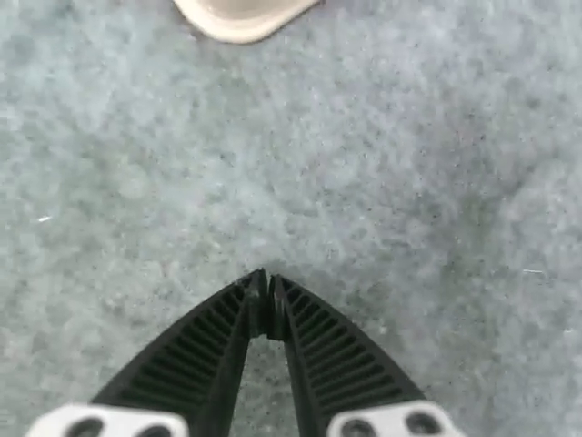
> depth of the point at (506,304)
The point at (506,304) sits 14.6 centimeters from the camera.
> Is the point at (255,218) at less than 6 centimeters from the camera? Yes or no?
No.
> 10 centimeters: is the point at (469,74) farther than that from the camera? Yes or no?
Yes.
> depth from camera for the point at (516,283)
In camera coordinates, the point at (516,283) has a depth of 14.7 centimeters.
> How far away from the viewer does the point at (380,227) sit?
From the lens, the point at (380,227) is about 13.9 centimeters away.
